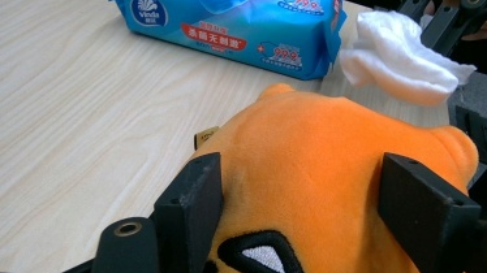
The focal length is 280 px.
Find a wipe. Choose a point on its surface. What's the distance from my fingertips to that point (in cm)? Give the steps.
Where the fingertips would meet: pixel (300, 173), depth ≈ 11.4 cm
Wipe: pixel (388, 61), depth ≈ 11.9 cm
Forward = object depth − fingertip depth = 11.9 − 11.4 = 0.5 cm
Right of the fingertips ≈ 3.8 cm
Down from the fingertips ≈ -4.7 cm
Total distance = √(forward² + right² + down²) = √(0.5² + 3.8² + (-4.7)²) = 6.1 cm
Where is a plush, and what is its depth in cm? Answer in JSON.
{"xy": [307, 254], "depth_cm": 8.5}
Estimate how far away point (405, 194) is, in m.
0.083
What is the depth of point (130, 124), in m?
0.215
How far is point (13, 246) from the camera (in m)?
0.155
